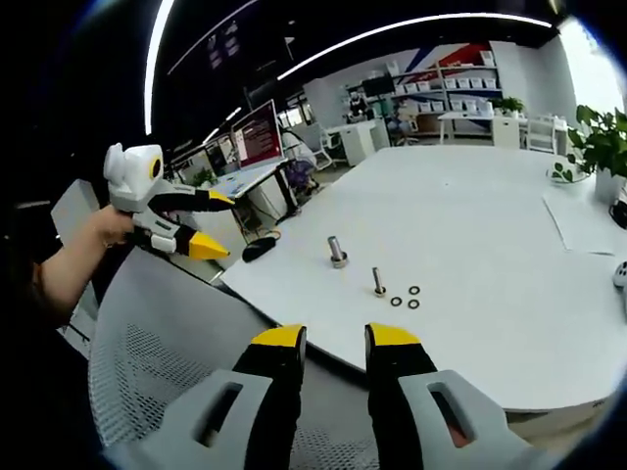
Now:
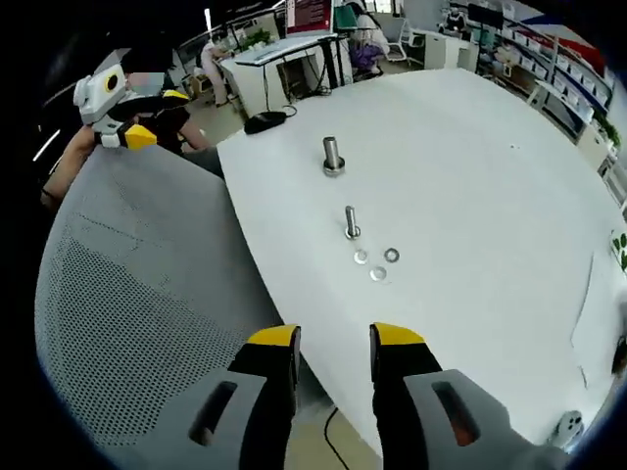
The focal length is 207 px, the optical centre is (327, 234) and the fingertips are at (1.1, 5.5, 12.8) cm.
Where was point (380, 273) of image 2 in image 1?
[415, 304]
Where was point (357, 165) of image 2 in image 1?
[355, 254]
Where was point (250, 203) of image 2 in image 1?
[282, 305]
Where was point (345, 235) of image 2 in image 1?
[376, 295]
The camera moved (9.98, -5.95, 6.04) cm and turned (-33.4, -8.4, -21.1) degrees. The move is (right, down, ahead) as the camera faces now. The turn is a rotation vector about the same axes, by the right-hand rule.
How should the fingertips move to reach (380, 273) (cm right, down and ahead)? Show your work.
Match in image 1: (415, 304)
Lens distortion: too large to triangulate
Depth by eye ≈ 23.5 cm
Right of the camera ≈ 6.2 cm
Down from the camera ≈ 4.6 cm
Offset = (right, down, depth) - fingertips = (6.2, 4.6, 23.5) - (1.1, 5.5, 12.8) = (5.1, -0.9, 10.7) cm
Between the fingers? no
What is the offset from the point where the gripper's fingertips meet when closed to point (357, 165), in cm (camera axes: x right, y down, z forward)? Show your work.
Match in image 1: (355, 254)
Lens distortion: small
Corrected for the turn = (355, 254) rotated by (33.4, 8.4, 21.1) degrees = (406, 143)
Parallax in x = 406 - 357 = 49 px
Pixels from centre = 406 - 327 = 79 px
Depth = (focal length · move right - pixels from centre · move ahead) / parallax = (207 · 9.98 - 79 · 6.04) / 49 = (2065.86 - 477.16) / 49 = 1588.7 / 49 = 32.4 cm
Right of the camera ≈ 4.8 cm
Down from the camera ≈ -11.3 cm
Offset = (right, down, depth) - fingertips = (4.8, -11.3, 32.4) - (1.1, 5.5, 12.8) = (3.7, -16.8, 19.6) cm
Between the fingers? no
